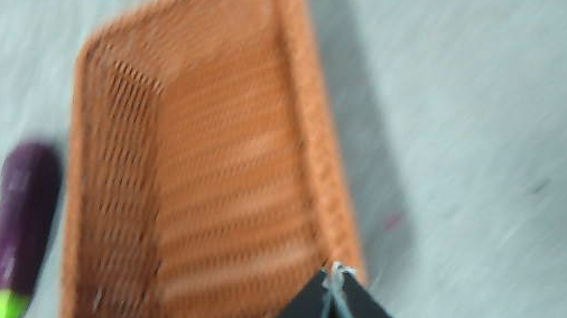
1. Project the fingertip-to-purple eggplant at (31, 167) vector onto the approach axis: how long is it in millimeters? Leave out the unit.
288
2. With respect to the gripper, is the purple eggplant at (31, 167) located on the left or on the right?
left
